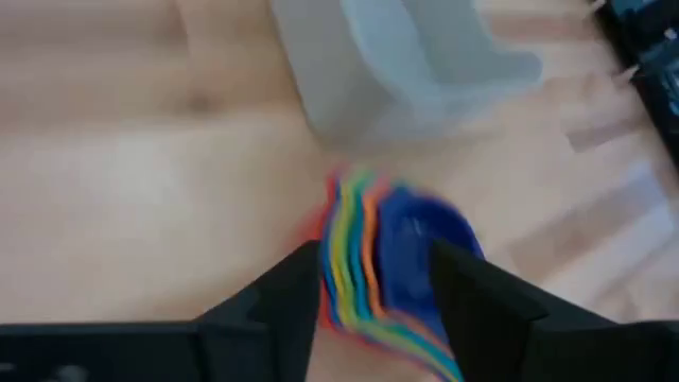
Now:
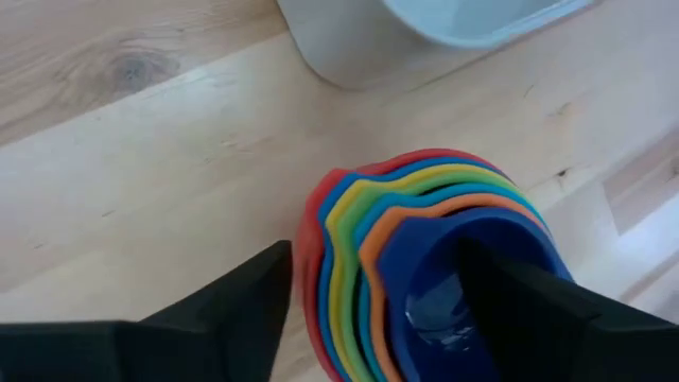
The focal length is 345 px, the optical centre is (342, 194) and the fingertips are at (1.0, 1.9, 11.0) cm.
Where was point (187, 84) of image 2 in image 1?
[235, 122]
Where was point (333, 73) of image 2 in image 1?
[329, 130]
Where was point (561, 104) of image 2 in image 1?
[476, 186]
